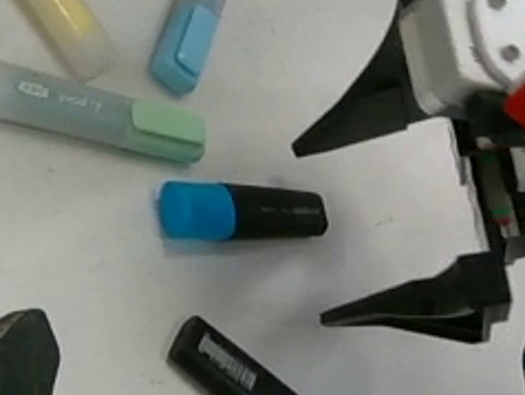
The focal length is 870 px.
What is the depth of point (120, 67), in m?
0.401
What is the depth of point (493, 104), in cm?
28.1
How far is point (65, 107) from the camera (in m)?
0.355
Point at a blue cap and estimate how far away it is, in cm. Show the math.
Location: (197, 210)
Opposite edges: (159, 210), (234, 210)
Span in the image = 234 - 159 = 75 px
True span ~ 3.5 cm
Distance = focal length * true span / span in the image = 870 * 3.5 / 75 = 40.6 cm
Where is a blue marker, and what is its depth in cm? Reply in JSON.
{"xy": [184, 49], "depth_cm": 41.2}
